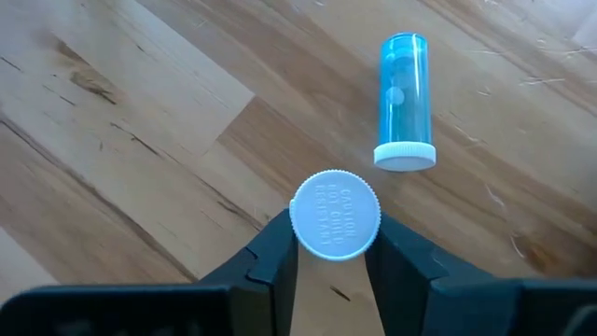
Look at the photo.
> width of the blue bottle seen at (406, 99)? [cm] Use a full sentence.
Side to side, the width of the blue bottle seen at (406, 99) is about 2.3 cm.
> For a 4.1 cm opening, is the white cap seen at (335, 214) narrow enough?
Yes.
> Which is at a greater distance from the camera, the white cap seen at (335, 214) or the blue bottle seen at (406, 99)? Use a full sentence.
Of the white cap seen at (335, 214) and the blue bottle seen at (406, 99), the one sitting further away is the blue bottle.
> Estimate the distance that separates the blue bottle seen at (406, 99) and the white cap seen at (335, 214). [cm] Use a full sentence.
As the crow flies, the blue bottle seen at (406, 99) to the white cap seen at (335, 214) is 7.6 cm.
